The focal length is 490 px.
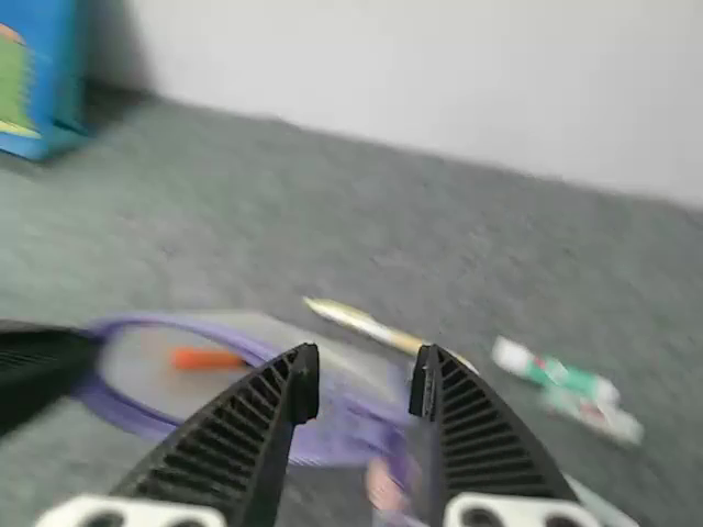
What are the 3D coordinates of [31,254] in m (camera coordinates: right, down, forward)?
(-0.308, -0.009, 0.463)

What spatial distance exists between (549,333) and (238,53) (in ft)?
1.44

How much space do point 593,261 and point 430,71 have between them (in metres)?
0.23

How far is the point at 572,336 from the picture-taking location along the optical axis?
0.36 meters

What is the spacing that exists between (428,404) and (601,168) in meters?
0.43

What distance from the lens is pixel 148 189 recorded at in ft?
1.66

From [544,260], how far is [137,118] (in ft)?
1.59

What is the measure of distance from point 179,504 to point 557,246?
39.6 centimetres

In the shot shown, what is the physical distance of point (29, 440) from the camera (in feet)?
1.15

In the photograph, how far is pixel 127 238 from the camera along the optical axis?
18.30 inches

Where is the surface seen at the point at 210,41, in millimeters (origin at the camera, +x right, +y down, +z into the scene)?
(-168, -247, 552)

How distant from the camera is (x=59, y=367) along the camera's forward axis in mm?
177

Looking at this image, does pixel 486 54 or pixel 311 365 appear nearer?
pixel 311 365

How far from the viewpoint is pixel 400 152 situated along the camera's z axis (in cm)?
50.6

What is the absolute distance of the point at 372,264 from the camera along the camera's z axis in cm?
42.1

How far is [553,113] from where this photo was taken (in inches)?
18.24

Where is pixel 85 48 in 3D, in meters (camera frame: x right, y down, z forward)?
(-0.342, -0.267, 0.615)

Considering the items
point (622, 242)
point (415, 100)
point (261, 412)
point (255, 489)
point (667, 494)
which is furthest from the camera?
point (415, 100)

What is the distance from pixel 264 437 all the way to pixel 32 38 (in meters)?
0.60

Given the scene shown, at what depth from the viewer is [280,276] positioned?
1.383ft

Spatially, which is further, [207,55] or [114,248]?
[207,55]

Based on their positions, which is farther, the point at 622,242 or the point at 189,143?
the point at 189,143

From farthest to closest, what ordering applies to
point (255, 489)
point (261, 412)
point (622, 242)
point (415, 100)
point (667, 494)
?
point (415, 100)
point (622, 242)
point (667, 494)
point (261, 412)
point (255, 489)
